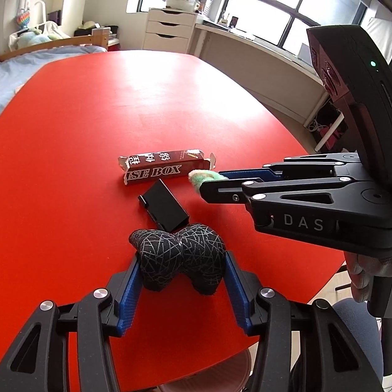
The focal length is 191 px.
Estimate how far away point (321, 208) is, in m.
0.065
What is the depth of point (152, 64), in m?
0.371
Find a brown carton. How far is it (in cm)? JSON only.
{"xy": [161, 166], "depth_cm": 16.7}
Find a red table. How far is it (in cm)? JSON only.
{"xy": [57, 139], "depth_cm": 17.6}
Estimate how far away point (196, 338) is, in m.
0.109
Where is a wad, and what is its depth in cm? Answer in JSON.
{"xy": [201, 178], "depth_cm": 15.6}
